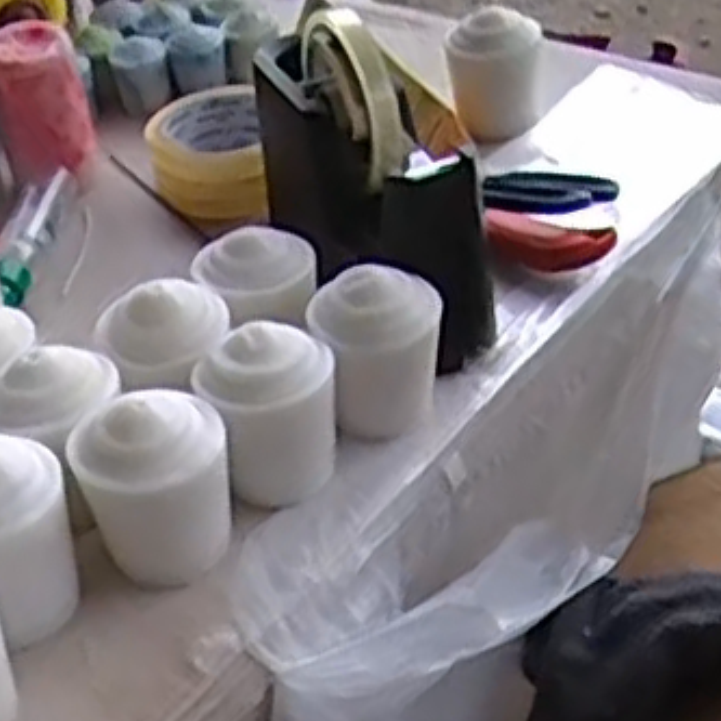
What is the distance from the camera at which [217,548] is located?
504 mm

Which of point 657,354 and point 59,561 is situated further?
point 657,354

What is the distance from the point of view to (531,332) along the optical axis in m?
0.614

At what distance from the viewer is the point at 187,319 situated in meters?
0.539

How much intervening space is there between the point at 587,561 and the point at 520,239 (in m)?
0.173

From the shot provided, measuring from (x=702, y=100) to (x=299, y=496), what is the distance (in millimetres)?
399

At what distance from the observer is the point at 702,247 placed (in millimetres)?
702

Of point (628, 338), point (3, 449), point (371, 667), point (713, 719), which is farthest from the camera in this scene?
point (628, 338)

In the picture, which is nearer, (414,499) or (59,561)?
(59,561)

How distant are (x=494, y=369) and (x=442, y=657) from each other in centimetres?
13.7

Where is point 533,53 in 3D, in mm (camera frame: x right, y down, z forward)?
(104, -185, 758)

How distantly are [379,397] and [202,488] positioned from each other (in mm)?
100

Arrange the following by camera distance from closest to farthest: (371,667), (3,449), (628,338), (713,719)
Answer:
1. (3,449)
2. (371,667)
3. (713,719)
4. (628,338)

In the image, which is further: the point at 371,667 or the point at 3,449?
the point at 371,667

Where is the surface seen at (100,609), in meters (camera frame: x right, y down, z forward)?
(-0.101, 0.097, 0.494)

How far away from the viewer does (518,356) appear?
1.973 feet

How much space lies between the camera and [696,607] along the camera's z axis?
1.948 feet

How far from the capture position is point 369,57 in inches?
22.83

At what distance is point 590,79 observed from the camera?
0.809 m

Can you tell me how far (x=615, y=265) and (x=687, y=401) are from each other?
0.111m

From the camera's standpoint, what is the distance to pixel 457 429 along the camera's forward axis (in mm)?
568

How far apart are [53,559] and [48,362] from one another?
8.6 cm

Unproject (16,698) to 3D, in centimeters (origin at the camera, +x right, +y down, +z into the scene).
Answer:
(-12.4, 12.2, 46.1)
